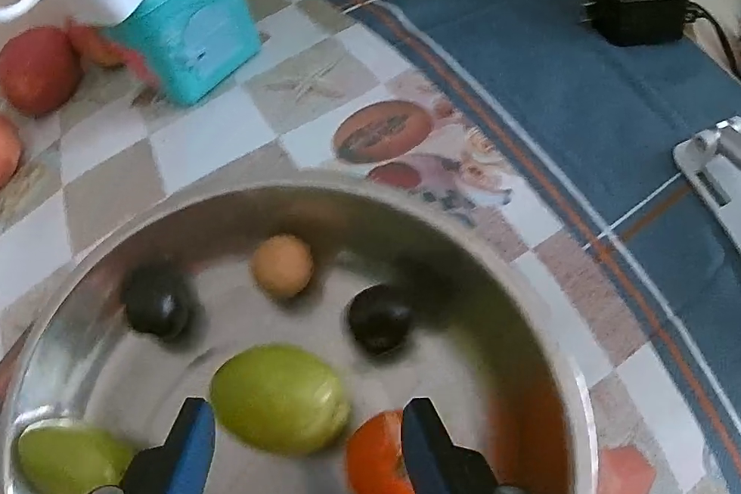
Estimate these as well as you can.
**Looking at the small tan fruit @ x=281, y=265, how wide is it? (Unit: millimeters) A rough figure will do. Return JSON.**
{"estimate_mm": 27}

**Which object, the small tan fruit @ x=281, y=265 or the green fruit @ x=279, y=400, has more distance to the camera? Return JSON.**
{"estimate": "small tan fruit"}

**Tell me the width of the green fruit @ x=279, y=400 in the real world. (Unit: millimeters) A rough figure will do. Return JSON.**
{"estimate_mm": 50}

**Estimate depth: the bowl @ x=570, y=376. (Unit: millimeters) A rough figure will do. Return JSON.**
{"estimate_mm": 127}

**The tangerine @ x=382, y=464 — depth? (Unit: millimeters) A rough figure will do. Return JSON.**
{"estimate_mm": 135}

